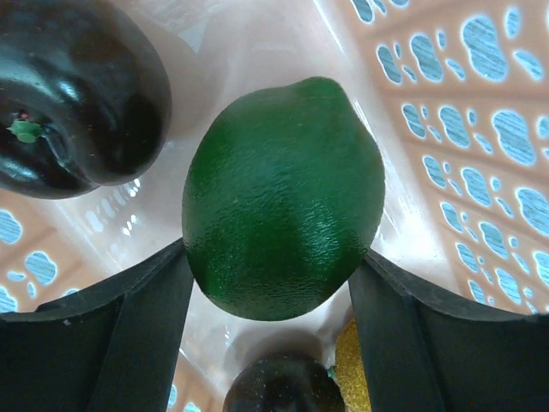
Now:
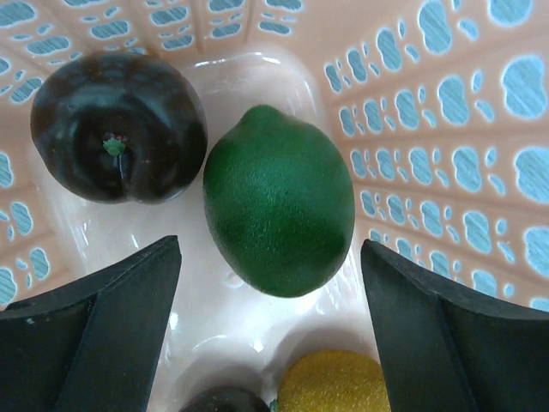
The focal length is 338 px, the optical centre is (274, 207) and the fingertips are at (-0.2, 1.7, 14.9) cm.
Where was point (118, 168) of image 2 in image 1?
[53, 155]
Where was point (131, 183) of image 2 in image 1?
[77, 169]
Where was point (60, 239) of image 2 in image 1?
[62, 233]
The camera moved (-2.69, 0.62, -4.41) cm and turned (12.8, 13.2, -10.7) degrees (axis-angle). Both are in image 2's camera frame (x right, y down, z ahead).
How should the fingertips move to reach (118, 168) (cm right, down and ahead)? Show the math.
Same point in image 1: (53, 155)
Lens distortion: small
Without the rotation = (53, 155) rotated by (-12.8, -13.2, 10.7) degrees = (-62, 173)
Disparity in x = -62 - 118 = -180 px
Pixels from centre = -62 - 274 = -336 px
Depth = (focal length × move right - pixels from centre × move ahead) / disparity = (338 × (-2.69) - (-336) × (-4.41)) / (-180) = (-909.22 - 1481.76) / (-180) = -2390.98 / (-180) = 13.3 cm
Right of the camera = (x - centre x) × depth / focal length = (118 - 274) × 13.3 / 338 = -6.1 cm
Down from the camera = (y - centre y) × depth / focal length = (168 - 207) × 13.3 / 338 = -1.5 cm
From the fingertips = (right, down, depth) - fingertips = (-6.1, -1.5, 13.3) - (-0.2, 1.7, 14.9) = (-5.9, -3.2, -1.6) cm
Between the fingers? no
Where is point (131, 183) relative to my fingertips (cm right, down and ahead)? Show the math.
Same point in image 1: (77, 169)
Lens distortion: small
Without the rotation = (77, 169) rotated by (-12.8, -13.2, 10.7) degrees = (-36, 194)
Disparity in x = -36 - 131 = -167 px
Pixels from centre = -36 - 274 = -310 px
Depth = (focal length × move right - pixels from centre × move ahead) / disparity = (338 × (-2.69) - (-310) × (-4.41)) / (-167) = (-909.22 - 1367.1) / (-167) = -2276.32 / (-167) = 13.6 cm
Right of the camera = (x - centre x) × depth / focal length = (131 - 274) × 13.6 / 338 = -5.8 cm
Down from the camera = (y - centre y) × depth / focal length = (183 - 207) × 13.6 / 338 = -1.0 cm
From the fingertips = (right, down, depth) - fingertips = (-5.8, -1.0, 13.6) - (-0.2, 1.7, 14.9) = (-5.6, -2.7, -1.3) cm
Between the fingers? no
